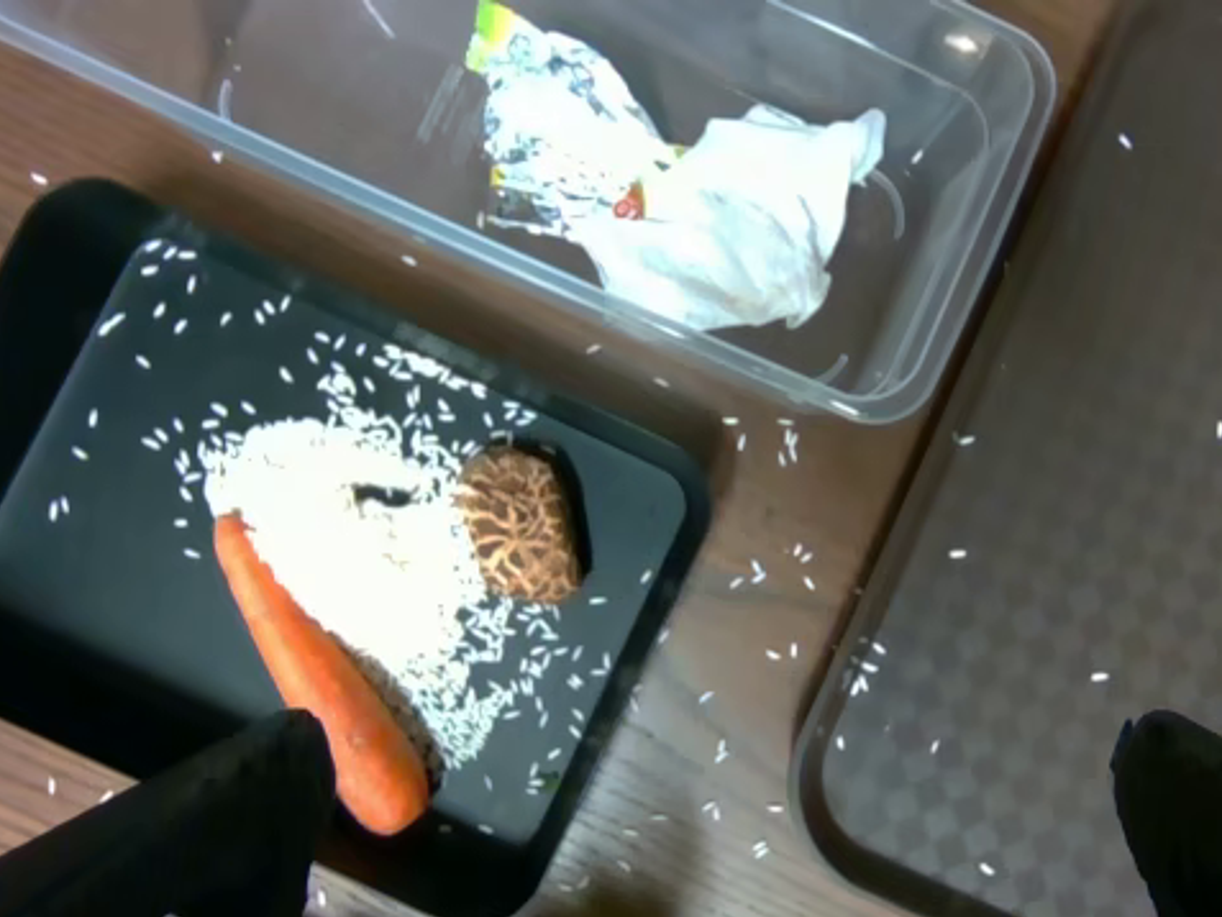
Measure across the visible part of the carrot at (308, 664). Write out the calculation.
True size: about 14.2 cm
Edges: (218, 519), (408, 823)
Size in the image = sqrt((408 - 218)^2 + (823 - 519)^2) = 358 px
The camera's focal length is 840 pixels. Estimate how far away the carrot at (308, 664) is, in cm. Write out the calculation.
Depth = focal length * true size / size in the image = 840 * 14.2 / 358 = 33.3 cm
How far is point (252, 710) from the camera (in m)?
0.330
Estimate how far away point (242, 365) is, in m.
0.336
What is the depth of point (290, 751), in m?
0.087
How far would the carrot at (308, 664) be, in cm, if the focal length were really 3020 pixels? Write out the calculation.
Depth = focal length * true size / size in the image = 3020 * 14.2 / 358 = 119.8 cm
